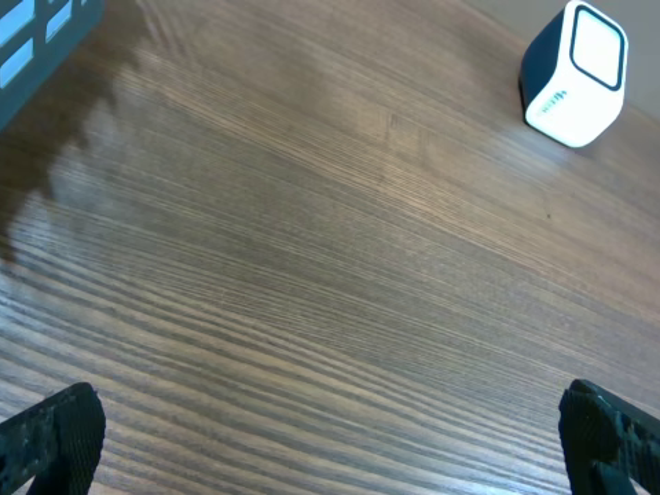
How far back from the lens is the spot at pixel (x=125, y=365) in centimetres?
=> 20.3cm
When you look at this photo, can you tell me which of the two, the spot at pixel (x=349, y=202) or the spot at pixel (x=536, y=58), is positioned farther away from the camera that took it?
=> the spot at pixel (x=536, y=58)
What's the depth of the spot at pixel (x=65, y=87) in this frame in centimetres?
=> 26.0cm
